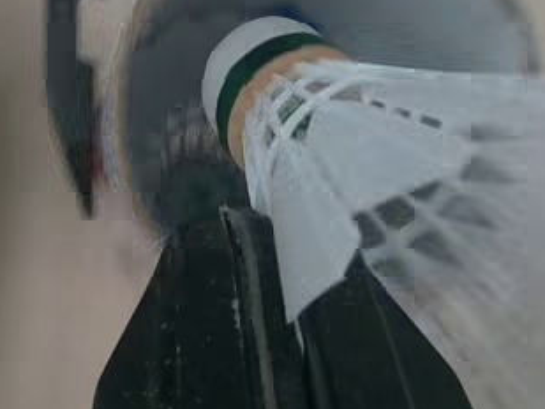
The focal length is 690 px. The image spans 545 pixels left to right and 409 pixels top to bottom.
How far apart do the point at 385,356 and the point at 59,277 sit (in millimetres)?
180

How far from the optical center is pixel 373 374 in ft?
0.20

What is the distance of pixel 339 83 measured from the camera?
0.09 m

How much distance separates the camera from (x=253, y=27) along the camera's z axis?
12.0cm

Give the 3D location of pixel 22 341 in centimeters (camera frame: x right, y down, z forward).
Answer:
(-7.7, 4.2, 20.8)

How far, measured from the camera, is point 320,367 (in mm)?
62

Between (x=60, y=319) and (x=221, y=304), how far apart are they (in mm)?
164

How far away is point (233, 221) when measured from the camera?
0.257 ft

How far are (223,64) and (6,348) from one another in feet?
0.44

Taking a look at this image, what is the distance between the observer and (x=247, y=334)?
0.06m

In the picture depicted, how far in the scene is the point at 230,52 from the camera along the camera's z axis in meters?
0.12

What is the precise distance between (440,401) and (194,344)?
22mm

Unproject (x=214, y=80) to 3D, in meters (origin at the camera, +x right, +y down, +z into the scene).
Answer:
(-0.010, -0.021, 0.117)

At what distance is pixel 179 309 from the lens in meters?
0.07

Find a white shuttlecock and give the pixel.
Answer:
(401, 200)
